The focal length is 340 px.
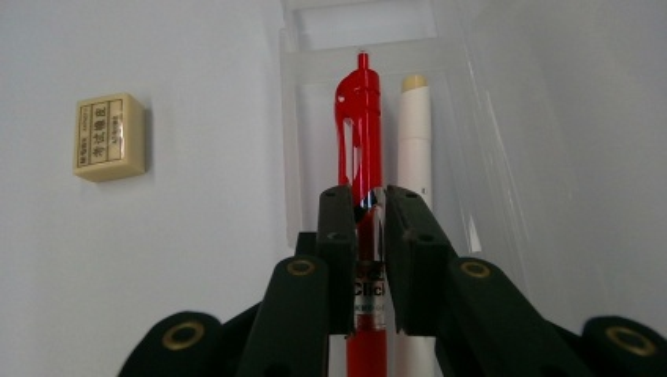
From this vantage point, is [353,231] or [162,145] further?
[162,145]

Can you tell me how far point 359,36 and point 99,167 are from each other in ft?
0.401

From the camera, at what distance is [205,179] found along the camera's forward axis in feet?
0.462

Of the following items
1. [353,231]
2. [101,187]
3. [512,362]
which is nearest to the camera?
[512,362]

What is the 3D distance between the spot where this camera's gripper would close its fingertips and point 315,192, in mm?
29

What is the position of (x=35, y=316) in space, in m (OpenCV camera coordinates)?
(-0.113, 0.049, 0.129)

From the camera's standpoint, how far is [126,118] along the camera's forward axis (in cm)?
13.7

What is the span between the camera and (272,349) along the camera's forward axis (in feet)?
0.159

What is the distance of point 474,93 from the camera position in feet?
0.475

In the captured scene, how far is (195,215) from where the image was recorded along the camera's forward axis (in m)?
0.136

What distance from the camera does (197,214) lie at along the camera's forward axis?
137 millimetres

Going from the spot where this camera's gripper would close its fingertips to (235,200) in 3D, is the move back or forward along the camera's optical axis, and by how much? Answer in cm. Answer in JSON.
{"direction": "forward", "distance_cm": 2.5}

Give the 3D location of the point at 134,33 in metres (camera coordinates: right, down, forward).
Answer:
(-0.097, -0.076, 0.165)

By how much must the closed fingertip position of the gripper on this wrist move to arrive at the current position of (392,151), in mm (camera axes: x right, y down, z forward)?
(15, -21, 27)

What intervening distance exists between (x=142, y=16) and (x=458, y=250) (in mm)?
183

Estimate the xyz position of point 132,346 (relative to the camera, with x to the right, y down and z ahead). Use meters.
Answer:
(-0.073, 0.058, 0.123)

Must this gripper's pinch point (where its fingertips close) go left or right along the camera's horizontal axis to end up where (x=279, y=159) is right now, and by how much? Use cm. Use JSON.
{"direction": "left", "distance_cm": 3.1}

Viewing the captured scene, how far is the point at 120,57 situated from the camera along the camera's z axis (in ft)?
0.531

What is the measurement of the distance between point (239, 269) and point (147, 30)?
0.127 meters

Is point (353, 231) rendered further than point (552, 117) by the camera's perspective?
No

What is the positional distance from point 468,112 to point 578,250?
2.61 inches

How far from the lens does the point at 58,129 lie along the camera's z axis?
0.499 feet

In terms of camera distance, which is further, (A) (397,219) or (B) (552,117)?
(B) (552,117)

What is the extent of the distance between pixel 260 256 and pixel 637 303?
134 mm

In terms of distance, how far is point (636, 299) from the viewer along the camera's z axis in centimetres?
11.8

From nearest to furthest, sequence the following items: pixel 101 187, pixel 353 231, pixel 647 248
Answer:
pixel 353 231
pixel 647 248
pixel 101 187

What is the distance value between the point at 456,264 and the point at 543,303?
75mm
